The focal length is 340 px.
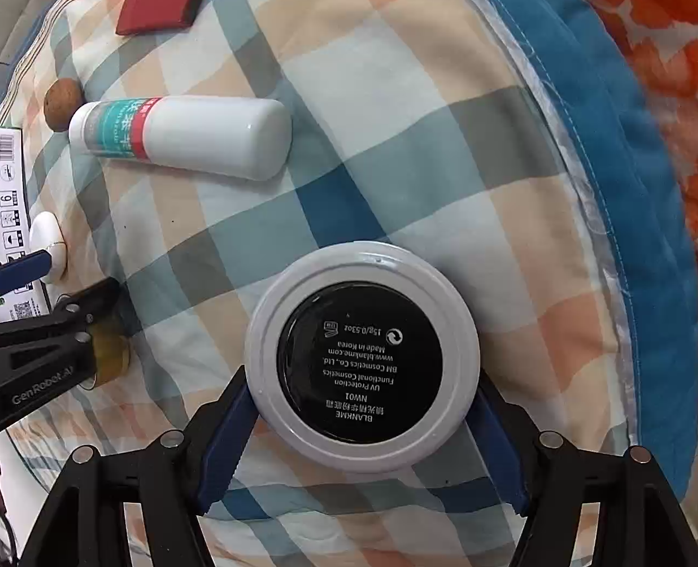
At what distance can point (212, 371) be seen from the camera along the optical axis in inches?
6.46

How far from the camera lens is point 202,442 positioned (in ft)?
0.235

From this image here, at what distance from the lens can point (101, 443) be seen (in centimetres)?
23.5

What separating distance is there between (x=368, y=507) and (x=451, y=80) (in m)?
0.206

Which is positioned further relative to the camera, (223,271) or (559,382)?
(223,271)

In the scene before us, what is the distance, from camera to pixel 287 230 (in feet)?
0.436

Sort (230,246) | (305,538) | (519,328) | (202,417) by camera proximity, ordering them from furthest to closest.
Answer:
(305,538), (230,246), (519,328), (202,417)

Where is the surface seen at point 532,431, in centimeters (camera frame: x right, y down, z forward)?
(4.7, 3.8, 7.1)

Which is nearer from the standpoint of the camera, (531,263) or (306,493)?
(531,263)

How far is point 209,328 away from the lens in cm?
15.7

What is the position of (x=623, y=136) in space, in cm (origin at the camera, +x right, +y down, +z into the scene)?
(9.6, -5.2, 8.0)

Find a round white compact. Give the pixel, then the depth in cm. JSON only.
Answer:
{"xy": [362, 358], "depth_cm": 9.1}

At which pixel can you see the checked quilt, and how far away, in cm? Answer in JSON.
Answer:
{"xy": [472, 143], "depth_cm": 9.5}

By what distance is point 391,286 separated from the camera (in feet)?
0.291

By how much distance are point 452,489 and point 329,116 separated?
0.568 ft

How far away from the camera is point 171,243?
150 mm

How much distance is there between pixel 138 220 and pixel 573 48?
0.696 feet

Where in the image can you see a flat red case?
(162, 5)

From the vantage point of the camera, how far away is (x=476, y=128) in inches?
3.66
